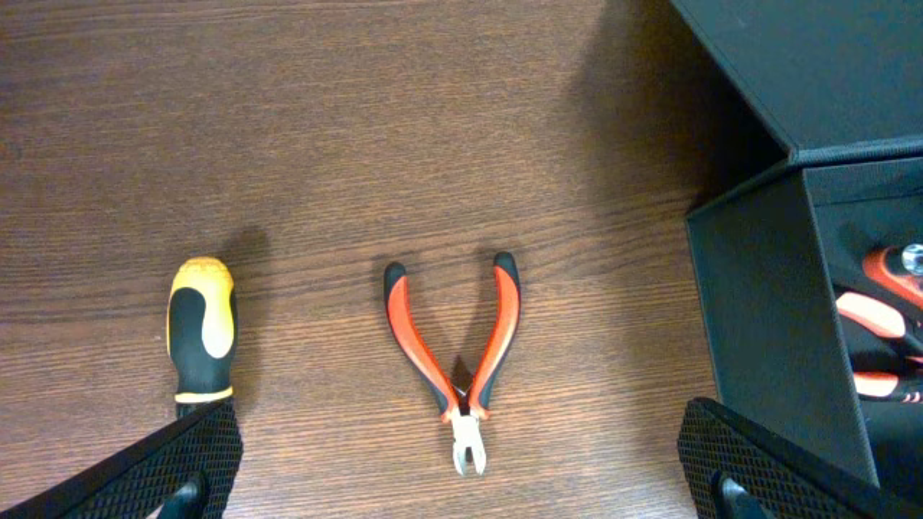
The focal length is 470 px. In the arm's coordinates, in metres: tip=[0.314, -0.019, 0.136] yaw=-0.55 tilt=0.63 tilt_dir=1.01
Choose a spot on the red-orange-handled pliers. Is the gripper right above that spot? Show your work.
Red-orange-handled pliers: pixel (463, 408)
Going straight down, the gripper lands at: (458, 375)
Offset right in the image ≈ 0.002 m
Offset up in the image ≈ -0.015 m
Image right, in the arm's axes = (cos(yaw), sin(yaw)) = (cos(-0.55), sin(-0.55)) = (0.853, -0.523)
Image up, in the arm's axes = (-sin(yaw), cos(yaw)) = (0.523, 0.853)
Move = offset right × image right + offset up × image up = 0.002 × (0.853, -0.523) + (-0.015) × (0.523, 0.853) = (-0.006, -0.014) m
Goal = tip + move = (0.314, -0.019) + (-0.006, -0.014) = (0.308, -0.033) m
Length of the move = √((-0.006)² + (-0.014)²) = 0.015 m
Lined up (within 0.02 m)? 0.015 < 0.02, so yes
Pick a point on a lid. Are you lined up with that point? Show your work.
Lid: pixel (818, 58)
Going straight down, the gripper lands at: (458, 375)
Offset right in the image ≈ 0.160 m
Offset up in the image ≈ 0.143 m
Image right, in the arm's axes = (cos(yaw), sin(yaw)) = (cos(-0.55), sin(-0.55)) = (0.853, -0.523)
Image up, in the arm's axes = (-sin(yaw), cos(yaw)) = (0.523, 0.853)
Move = offset right × image right + offset up × image up = 0.160 × (0.853, -0.523) + 0.143 × (0.523, 0.853) = (0.211, 0.038) m
Goal = tip + move = (0.314, -0.019) + (0.211, 0.038) = (0.525, 0.019) m
Length of the move = √(0.211² + 0.038²) = 0.214 m
Lined up (within 0.02 m)? 0.214 ≥ 0.02, so no
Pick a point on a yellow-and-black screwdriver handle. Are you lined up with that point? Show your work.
Yellow-and-black screwdriver handle: pixel (204, 304)
Going straight down, the gripper lands at: (458, 375)
Offset right in the image ≈ -0.116 m
Offset up in the image ≈ 0.032 m
Image right, in the arm's axes = (cos(yaw), sin(yaw)) = (cos(-0.55), sin(-0.55)) = (0.853, -0.523)
Image up, in the arm's axes = (-sin(yaw), cos(yaw)) = (0.523, 0.853)
Move = offset right × image right + offset up × image up = -0.116 × (0.853, -0.523) + 0.032 × (0.523, 0.853) = (-0.082, 0.088) m
Goal = tip + move = (0.314, -0.019) + (-0.082, 0.088) = (0.232, 0.069) m
Length of the move = √((-0.082)² + 0.088²) = 0.120 m
Lined up (within 0.02 m)? 0.120 ≥ 0.02, so no
